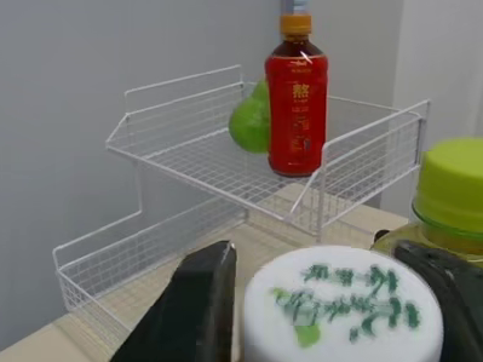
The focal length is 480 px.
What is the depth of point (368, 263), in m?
0.079
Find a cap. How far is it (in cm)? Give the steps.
Position in the image: (341, 335)
Edges: (242, 350), (438, 360)
Span in the image = √((438 − 242)² + (360 − 350)²) = 196 px
Real span ≈ 2.7 cm
Distance from the camera = focal length × real span / span in the image = 480 × 2.7 / 196 = 6.6 cm
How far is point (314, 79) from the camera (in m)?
0.359
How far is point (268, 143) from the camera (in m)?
0.407
